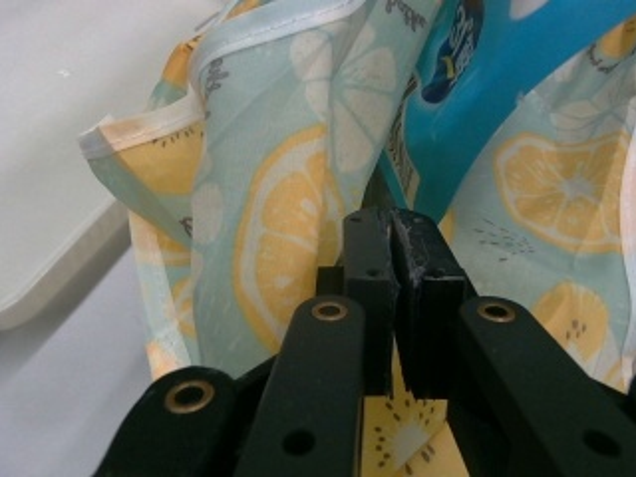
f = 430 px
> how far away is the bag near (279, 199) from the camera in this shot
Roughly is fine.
approx. 10 centimetres
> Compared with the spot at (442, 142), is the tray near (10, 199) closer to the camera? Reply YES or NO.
NO
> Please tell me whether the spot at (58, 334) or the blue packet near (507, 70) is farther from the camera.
the spot at (58, 334)
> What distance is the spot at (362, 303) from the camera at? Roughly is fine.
approx. 8 centimetres
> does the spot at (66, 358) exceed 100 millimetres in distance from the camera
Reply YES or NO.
YES
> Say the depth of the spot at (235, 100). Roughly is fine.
approx. 11 centimetres
